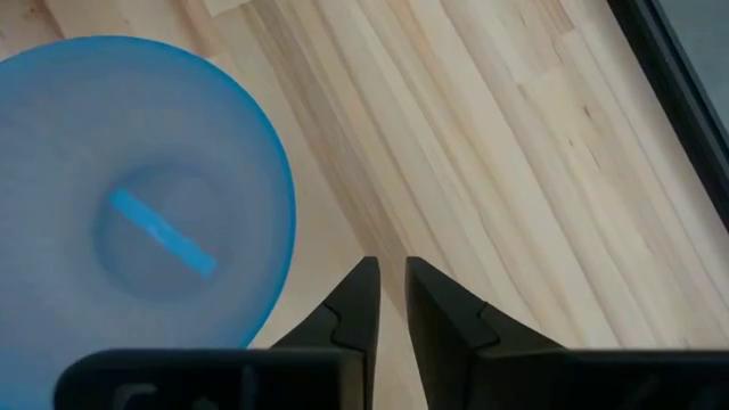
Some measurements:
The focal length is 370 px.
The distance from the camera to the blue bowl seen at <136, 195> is 23.0 cm.
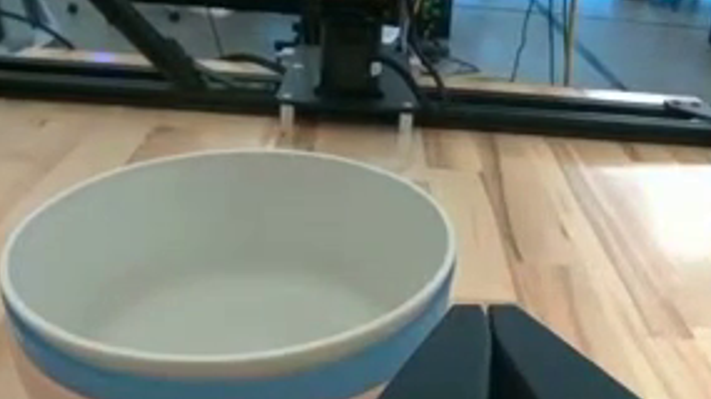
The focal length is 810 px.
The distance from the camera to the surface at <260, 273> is 39.9 cm.
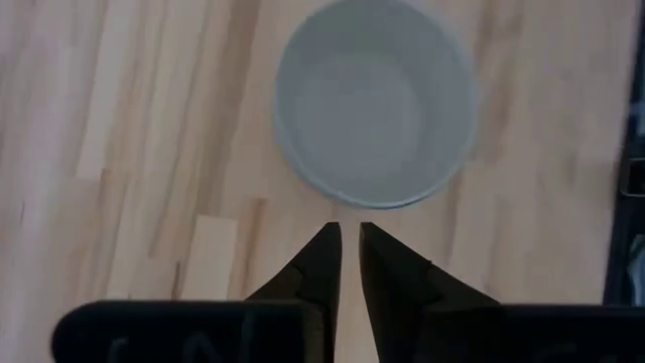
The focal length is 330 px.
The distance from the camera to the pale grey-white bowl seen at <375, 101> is 31.9 cm.
